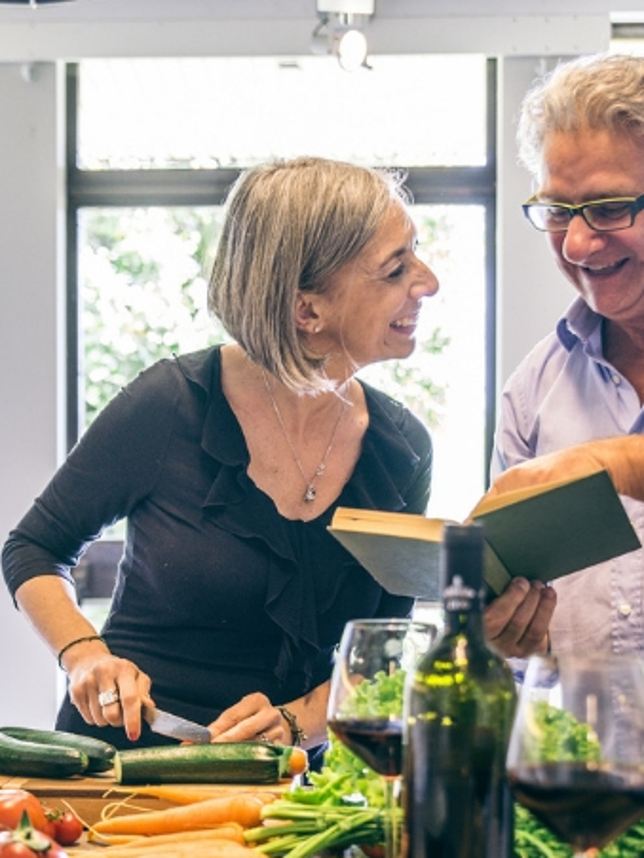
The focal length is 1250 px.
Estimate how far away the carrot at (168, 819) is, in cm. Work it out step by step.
Edges: (93, 825), (260, 810)
Actual size ≈ 20.3 cm
Size in pixels = √((260 - 93)² + (825 - 810)²) = 168 px
Distance = focal length × actual size / size in pixels = 1250 × 20.3 / 168 = 151.0 cm
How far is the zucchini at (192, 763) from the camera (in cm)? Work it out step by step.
Edges: (113, 763), (288, 763)
Actual size ≈ 25.5 cm
Size in pixels = 288 - 113 = 175 px
Distance = focal length × actual size / size in pixels = 1250 × 25.5 / 175 = 182.1 cm
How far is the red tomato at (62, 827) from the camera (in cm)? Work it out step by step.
Edges: (49, 827), (84, 827)
Actual size ≈ 4.0 cm
Size in pixels = 84 - 49 = 35 px
Distance = focal length × actual size / size in pixels = 1250 × 4.0 / 35 = 142.9 cm
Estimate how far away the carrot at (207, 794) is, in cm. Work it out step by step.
Edges: (133, 794), (280, 794)
Actual size ≈ 20.2 cm
Size in pixels = 280 - 133 = 147 px
Distance = focal length × actual size / size in pixels = 1250 × 20.2 / 147 = 171.8 cm
